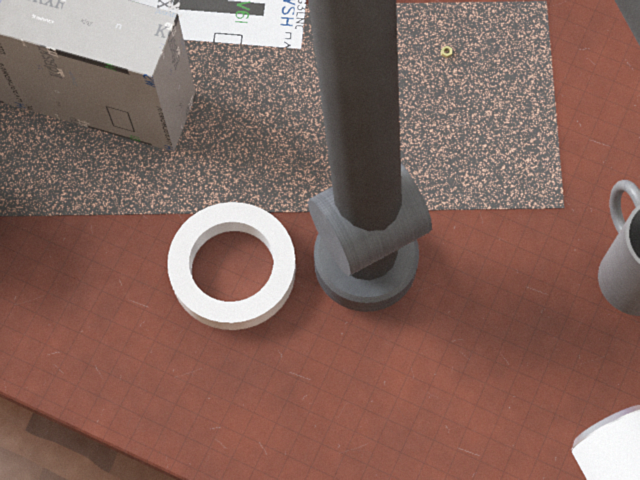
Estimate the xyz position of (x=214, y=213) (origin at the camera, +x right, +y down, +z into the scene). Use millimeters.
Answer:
(-95, -24, 1129)

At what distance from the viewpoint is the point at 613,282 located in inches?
42.87

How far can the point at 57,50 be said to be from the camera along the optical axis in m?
1.043

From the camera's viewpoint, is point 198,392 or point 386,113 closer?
point 386,113

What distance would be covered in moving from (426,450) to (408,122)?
0.311 m

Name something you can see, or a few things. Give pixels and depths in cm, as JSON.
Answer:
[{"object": "mug", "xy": [621, 255], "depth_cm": 104.6}]

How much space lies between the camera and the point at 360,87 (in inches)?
31.83

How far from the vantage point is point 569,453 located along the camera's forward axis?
107.7cm

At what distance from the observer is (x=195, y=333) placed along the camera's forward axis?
3.663ft

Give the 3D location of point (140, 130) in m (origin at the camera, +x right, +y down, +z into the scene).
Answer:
(-0.165, -0.101, 1.151)

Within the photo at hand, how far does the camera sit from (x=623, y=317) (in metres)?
1.119

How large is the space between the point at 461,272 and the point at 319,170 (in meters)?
0.163

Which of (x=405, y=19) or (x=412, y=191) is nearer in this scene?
(x=412, y=191)

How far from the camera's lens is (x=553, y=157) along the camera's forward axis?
117.1 centimetres

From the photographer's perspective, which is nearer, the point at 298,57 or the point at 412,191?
the point at 412,191

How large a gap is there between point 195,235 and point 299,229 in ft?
0.319

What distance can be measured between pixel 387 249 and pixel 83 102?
1.060 feet

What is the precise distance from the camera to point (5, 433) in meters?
1.808
